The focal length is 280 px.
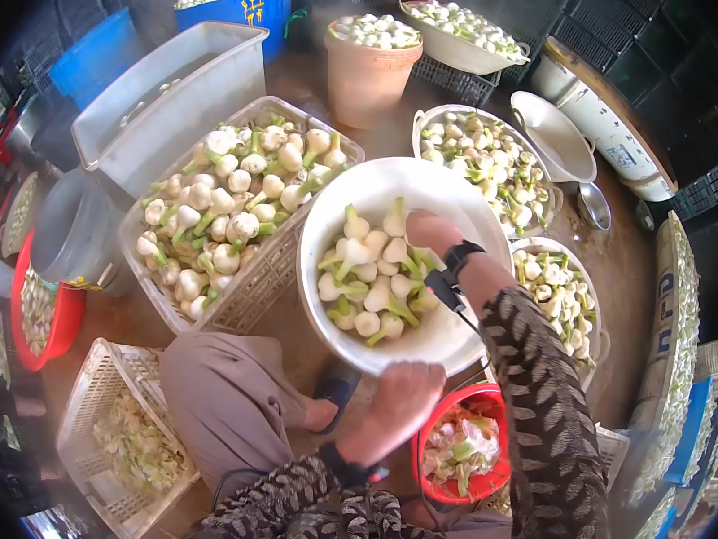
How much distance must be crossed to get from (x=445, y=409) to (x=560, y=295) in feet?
1.56

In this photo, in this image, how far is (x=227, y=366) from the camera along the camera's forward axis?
0.30m

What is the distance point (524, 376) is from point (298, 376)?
0.60 metres

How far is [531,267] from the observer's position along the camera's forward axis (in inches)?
25.62

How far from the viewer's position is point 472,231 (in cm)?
46.1

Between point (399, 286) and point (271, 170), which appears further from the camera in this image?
point (399, 286)

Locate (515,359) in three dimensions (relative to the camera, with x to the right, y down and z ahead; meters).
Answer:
(0.155, 0.089, 0.232)

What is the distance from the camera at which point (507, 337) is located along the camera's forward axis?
246 mm

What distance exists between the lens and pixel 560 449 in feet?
0.43

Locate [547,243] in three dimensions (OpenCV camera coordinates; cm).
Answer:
(57.6, -8.4, 69.5)

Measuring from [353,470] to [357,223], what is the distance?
42.8 cm

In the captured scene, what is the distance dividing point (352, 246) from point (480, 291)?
0.26m

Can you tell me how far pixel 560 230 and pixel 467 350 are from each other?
93.4cm

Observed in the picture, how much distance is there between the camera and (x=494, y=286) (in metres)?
0.31

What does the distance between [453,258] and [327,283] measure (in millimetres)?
305

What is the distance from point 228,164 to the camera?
0.47 m

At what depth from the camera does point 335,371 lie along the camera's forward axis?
0.65 metres

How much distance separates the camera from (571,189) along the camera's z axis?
3.197ft

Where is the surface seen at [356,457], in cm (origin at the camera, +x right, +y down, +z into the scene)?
(-0.4, 22.4, 27.4)
